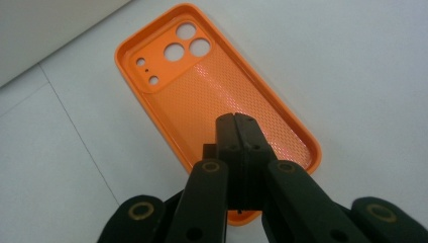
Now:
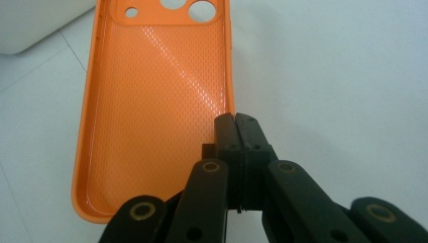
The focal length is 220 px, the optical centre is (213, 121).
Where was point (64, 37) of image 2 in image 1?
[44, 72]
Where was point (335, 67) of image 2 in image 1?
[342, 115]
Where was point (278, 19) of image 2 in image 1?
[278, 55]
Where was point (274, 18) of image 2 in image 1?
[273, 54]
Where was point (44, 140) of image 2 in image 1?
[21, 192]
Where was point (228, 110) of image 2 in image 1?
hidden
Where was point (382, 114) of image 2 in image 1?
[394, 175]
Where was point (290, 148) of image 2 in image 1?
hidden
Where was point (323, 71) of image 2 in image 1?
[328, 120]
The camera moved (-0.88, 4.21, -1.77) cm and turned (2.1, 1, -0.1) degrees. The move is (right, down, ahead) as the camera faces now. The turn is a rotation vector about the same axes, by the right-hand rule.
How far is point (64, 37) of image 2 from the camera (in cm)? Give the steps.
Match in image 1: (44, 72)
Lens distortion: small
Corrected for the turn = (44, 72) rotated by (-2.1, -1, 0.1) degrees = (39, 79)
Shift in y = 79 - 37 = 42 px
Pixels from centre = 79 - 121 = -42 px
Depth = (focal length * move down - pixels from centre * move ahead) / shift = (220 * 4.21 - (-42) * (-1.77)) / 42 = (926.2 - 74.34) / 42 = 851.86 / 42 = 20.3 cm
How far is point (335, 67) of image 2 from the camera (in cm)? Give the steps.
Match in image 1: (342, 115)
Lens distortion: small
Corrected for the turn = (342, 115) rotated by (-2.1, -1, 0.1) degrees = (337, 123)
Shift in y = 123 - 67 = 56 px
Pixels from centre = 123 - 121 = 2 px
Depth = (focal length * move down - pixels from centre * move ahead) / shift = (220 * 4.21 - 2 * (-1.77)) / 56 = (926.2 - (-3.54)) / 56 = 929.74 / 56 = 16.6 cm
